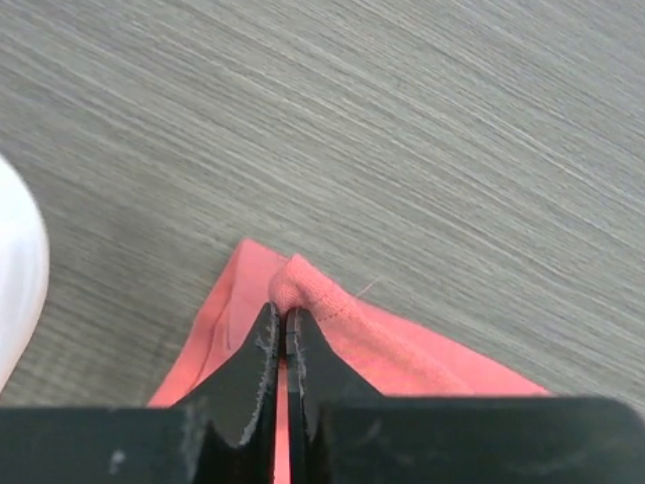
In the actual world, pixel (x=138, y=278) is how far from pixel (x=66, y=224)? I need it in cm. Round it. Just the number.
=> 4
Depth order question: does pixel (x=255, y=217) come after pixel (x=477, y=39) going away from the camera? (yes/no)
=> no
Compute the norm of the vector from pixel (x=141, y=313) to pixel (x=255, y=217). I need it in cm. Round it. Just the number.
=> 7
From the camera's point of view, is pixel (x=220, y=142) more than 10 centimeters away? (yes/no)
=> yes
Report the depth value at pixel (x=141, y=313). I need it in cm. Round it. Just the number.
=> 23
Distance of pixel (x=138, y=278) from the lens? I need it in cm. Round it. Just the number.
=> 23
